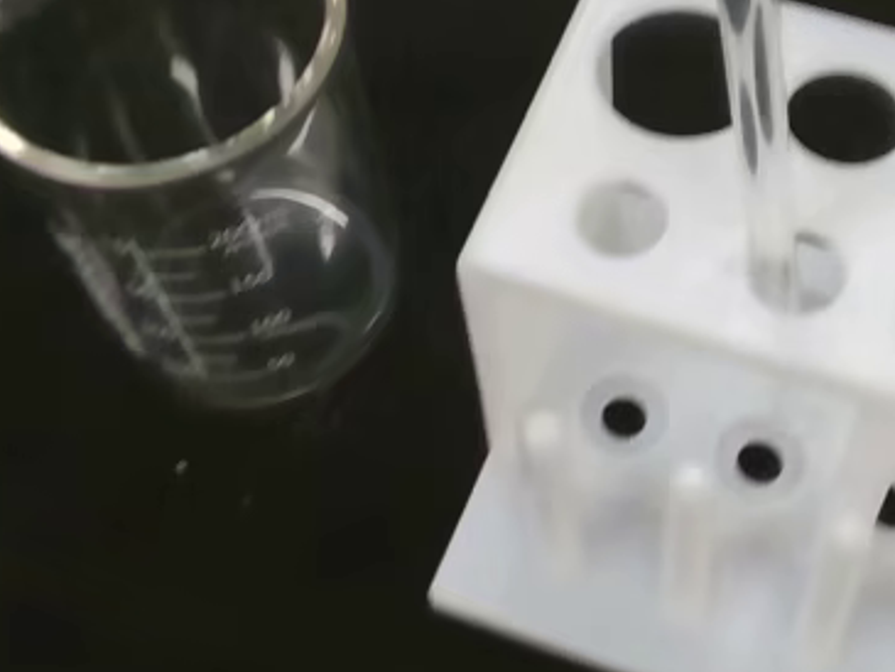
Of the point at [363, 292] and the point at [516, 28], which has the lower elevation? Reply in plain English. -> The one that's lower is the point at [516, 28].
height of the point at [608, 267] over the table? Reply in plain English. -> The point at [608, 267] is 88 mm above the table.
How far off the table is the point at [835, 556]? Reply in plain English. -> Measured up from the table, the point at [835, 556] is at 53 mm.
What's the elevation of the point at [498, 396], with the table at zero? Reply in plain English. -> The point at [498, 396] is 35 mm above the table.
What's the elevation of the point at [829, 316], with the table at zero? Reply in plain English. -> Relative to the table, the height of the point at [829, 316] is 87 mm.
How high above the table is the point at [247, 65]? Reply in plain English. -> The point at [247, 65] is 52 mm above the table.
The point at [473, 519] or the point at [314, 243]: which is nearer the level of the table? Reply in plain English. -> Of the point at [473, 519] and the point at [314, 243], the point at [473, 519] is lower.
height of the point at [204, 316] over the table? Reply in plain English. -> Relative to the table, the height of the point at [204, 316] is 44 mm.
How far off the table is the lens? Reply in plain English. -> The camera is 303 mm above the table.
